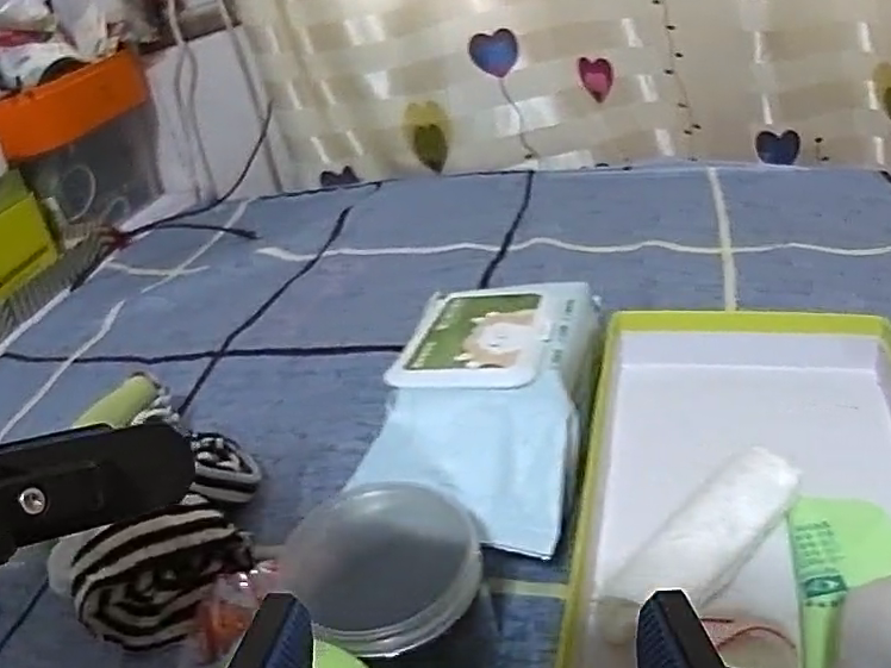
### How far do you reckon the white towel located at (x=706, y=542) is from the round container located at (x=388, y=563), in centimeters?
Approx. 11.1 cm.

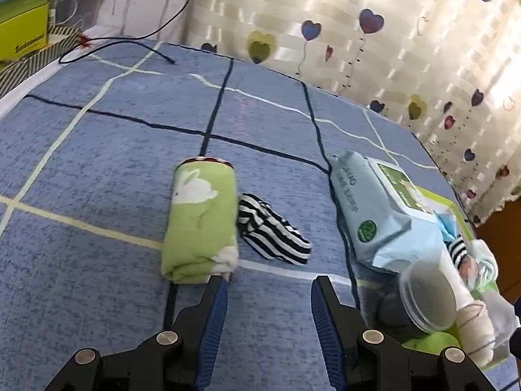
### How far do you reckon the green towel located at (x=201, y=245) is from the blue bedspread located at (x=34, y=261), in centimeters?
Approx. 13.6 cm.

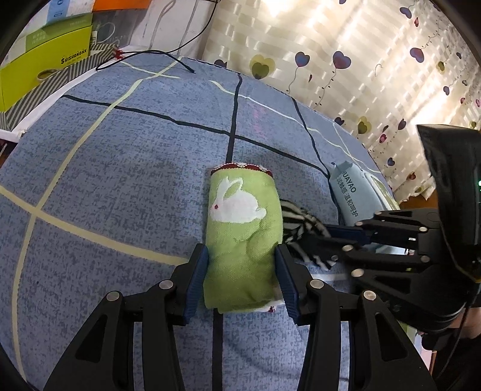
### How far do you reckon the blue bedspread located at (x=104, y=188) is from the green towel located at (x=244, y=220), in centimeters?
Approx. 11.5 cm.

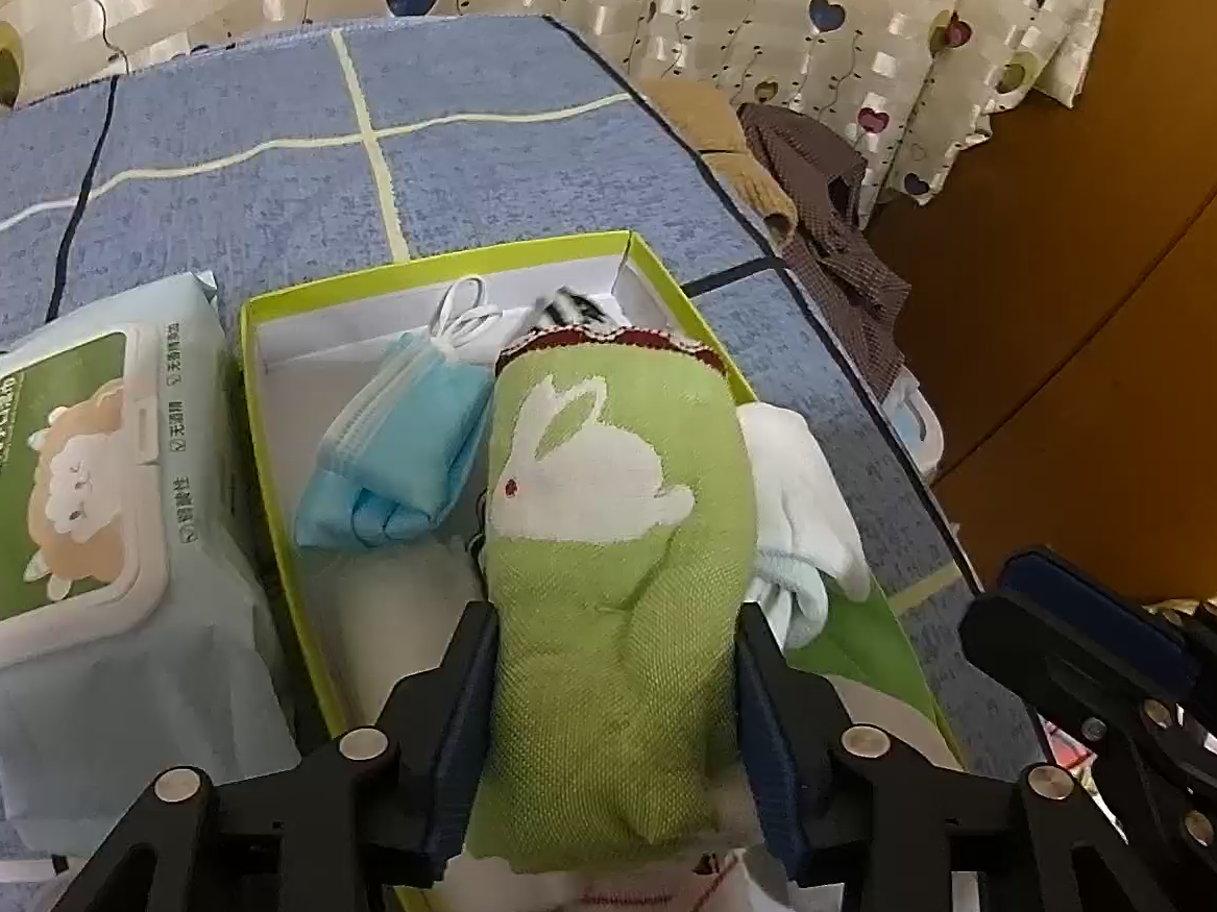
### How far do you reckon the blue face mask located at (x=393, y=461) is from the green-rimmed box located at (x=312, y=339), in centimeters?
Approx. 9.3 cm.

